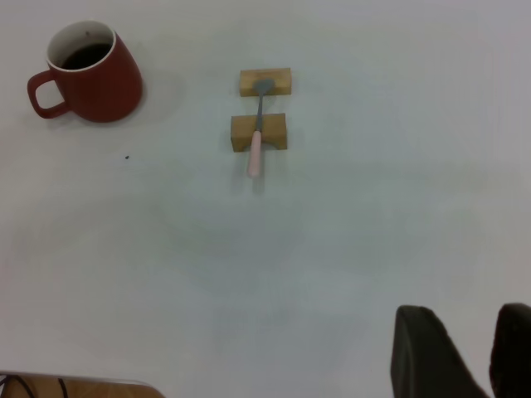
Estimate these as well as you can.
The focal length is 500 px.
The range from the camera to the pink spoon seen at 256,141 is five hundred forty-eight millimetres.
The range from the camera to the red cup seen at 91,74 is five hundred forty millimetres.
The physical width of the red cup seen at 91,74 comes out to one hundred five millimetres.
